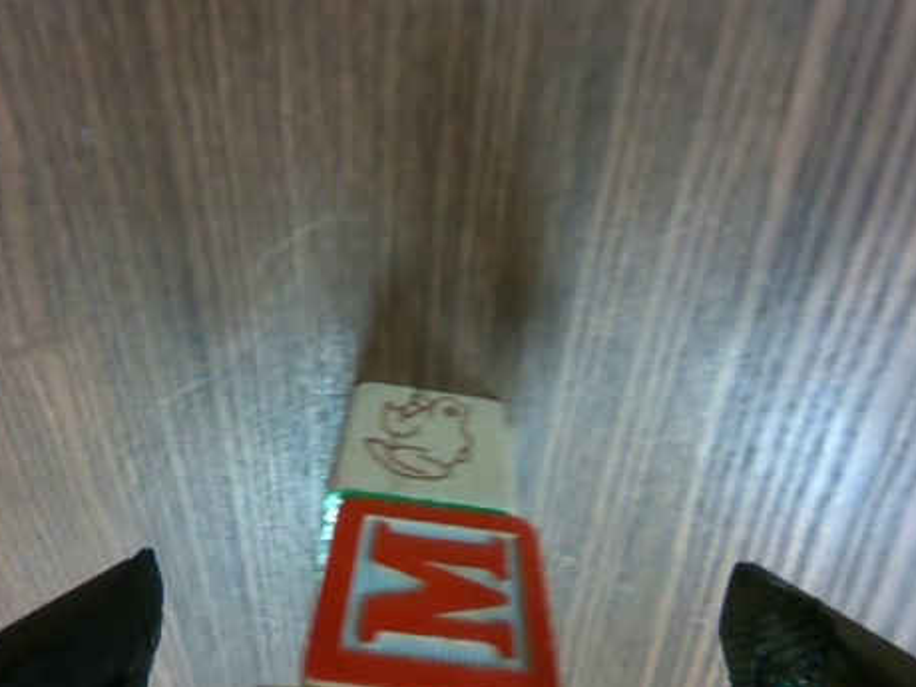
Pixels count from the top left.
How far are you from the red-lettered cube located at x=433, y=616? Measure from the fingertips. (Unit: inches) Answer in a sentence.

The Euclidean distance from the gripper fingertips to the red-lettered cube located at x=433, y=616 is 0.5 inches.

